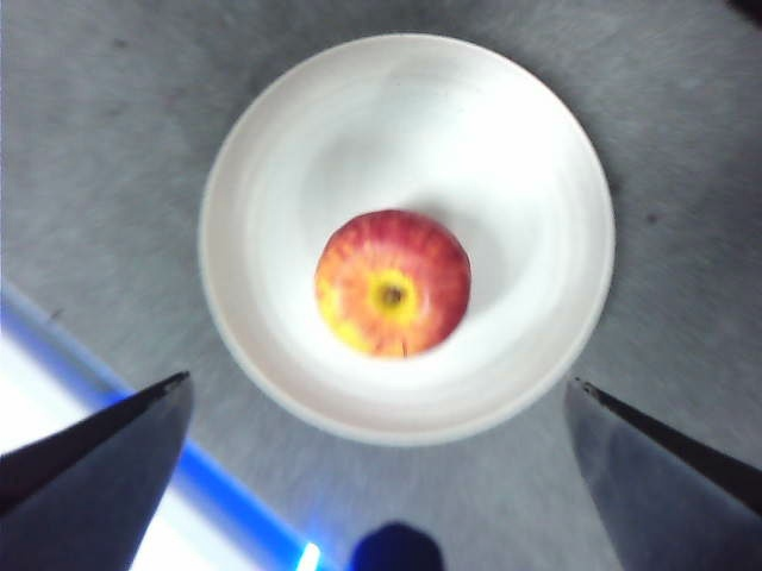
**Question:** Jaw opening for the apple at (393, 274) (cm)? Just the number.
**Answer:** 6.5

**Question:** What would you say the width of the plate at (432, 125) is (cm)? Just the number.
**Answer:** 20.5

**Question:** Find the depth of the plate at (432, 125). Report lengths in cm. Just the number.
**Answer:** 28.2

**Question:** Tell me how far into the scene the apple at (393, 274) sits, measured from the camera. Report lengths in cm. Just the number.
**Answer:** 22.2

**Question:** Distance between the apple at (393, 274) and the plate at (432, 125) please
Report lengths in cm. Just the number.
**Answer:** 10.1

